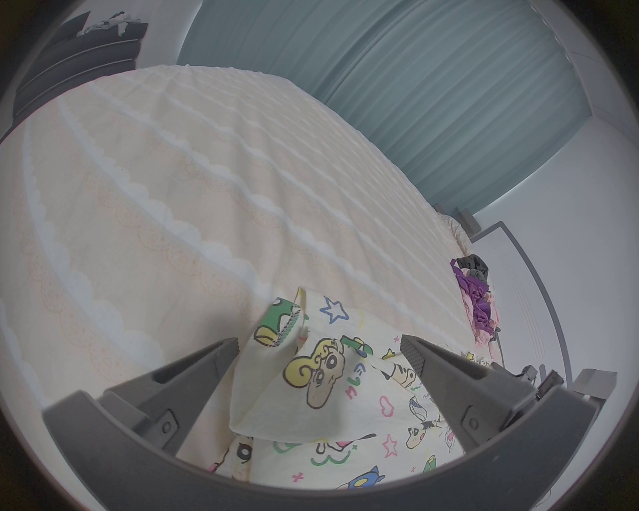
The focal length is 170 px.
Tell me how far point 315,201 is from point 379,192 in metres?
0.281

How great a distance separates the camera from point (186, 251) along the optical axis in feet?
0.333

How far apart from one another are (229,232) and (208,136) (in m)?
0.151

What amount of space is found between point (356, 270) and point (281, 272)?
99mm

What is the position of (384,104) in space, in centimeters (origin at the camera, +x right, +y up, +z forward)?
(47.6, 109.0, 95.3)

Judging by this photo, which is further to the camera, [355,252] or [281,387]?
[355,252]

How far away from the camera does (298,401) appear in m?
0.076

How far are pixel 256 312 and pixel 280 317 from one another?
0.059 ft

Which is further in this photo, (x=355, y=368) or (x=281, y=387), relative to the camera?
(x=355, y=368)

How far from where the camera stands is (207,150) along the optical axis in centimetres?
15.5

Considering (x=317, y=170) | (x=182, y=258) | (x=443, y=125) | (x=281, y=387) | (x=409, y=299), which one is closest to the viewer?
(x=281, y=387)

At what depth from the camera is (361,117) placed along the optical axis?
1057mm

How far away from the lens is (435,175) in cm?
124.0

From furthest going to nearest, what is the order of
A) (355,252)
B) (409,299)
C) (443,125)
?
(443,125), (409,299), (355,252)

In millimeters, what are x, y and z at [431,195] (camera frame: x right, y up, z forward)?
(1050, 557, 1382)

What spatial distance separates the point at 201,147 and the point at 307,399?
25.0 cm

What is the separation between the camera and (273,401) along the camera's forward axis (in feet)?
0.238

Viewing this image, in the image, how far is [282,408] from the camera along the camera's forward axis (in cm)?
7.1

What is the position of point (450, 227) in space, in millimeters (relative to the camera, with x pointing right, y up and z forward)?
(1015, 218, 1122)

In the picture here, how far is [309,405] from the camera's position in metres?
0.078

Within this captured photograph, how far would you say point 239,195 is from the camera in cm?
15.3

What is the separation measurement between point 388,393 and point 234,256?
0.583 feet

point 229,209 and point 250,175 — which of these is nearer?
point 229,209
